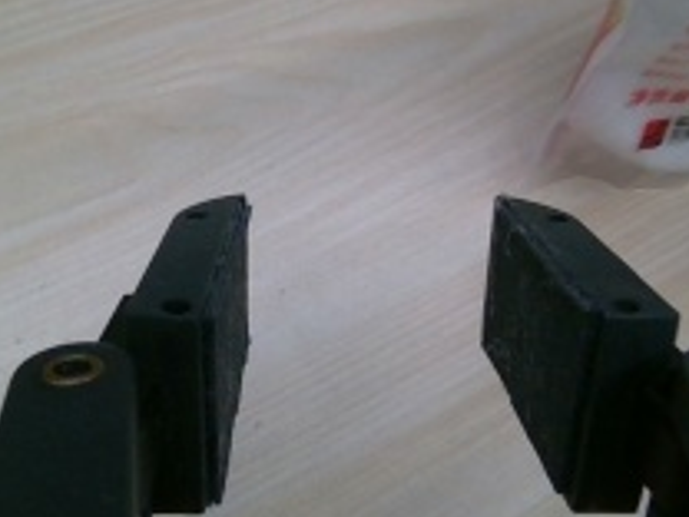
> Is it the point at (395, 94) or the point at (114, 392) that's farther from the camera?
The point at (395, 94)
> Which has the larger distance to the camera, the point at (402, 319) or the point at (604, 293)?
The point at (402, 319)
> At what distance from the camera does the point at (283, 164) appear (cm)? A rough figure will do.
Around 21cm
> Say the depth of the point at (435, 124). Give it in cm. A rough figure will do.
Around 22cm
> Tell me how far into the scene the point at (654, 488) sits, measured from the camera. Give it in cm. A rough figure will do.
Around 8cm
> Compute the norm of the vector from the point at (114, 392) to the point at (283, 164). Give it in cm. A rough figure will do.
Around 14cm
